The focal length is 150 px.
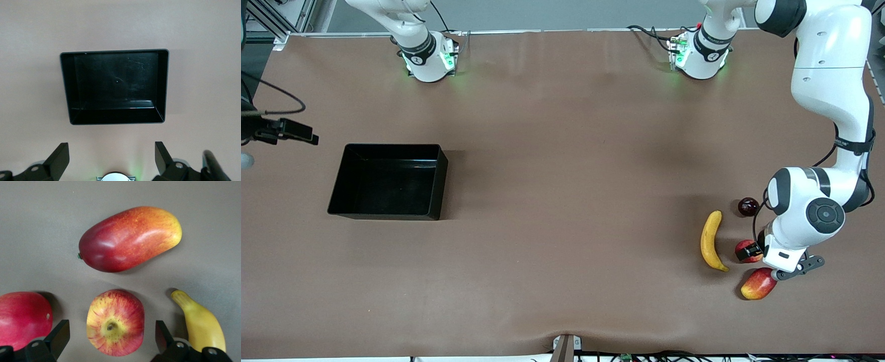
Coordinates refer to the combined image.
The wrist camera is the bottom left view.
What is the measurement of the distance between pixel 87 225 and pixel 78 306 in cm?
11.8

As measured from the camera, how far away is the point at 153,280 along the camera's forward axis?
0.205 m

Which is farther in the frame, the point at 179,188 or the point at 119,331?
the point at 179,188

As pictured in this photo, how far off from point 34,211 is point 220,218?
10.38 inches

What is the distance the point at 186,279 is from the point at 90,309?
0.437ft

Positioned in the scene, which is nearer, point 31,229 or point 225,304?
point 225,304

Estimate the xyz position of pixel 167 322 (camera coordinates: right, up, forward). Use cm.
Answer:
(6.5, -7.0, 20.6)

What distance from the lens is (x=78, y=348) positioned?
0.222 meters

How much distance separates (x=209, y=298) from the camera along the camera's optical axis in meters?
0.198

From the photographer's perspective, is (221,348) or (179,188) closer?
(221,348)

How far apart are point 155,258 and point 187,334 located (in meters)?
0.115

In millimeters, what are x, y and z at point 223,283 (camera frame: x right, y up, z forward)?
(138, -13, 195)

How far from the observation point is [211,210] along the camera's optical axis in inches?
7.58

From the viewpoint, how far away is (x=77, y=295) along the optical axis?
0.712ft

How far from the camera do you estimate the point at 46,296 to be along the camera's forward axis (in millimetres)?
221

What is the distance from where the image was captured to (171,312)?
0.204 m

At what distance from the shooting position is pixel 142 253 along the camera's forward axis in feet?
0.518
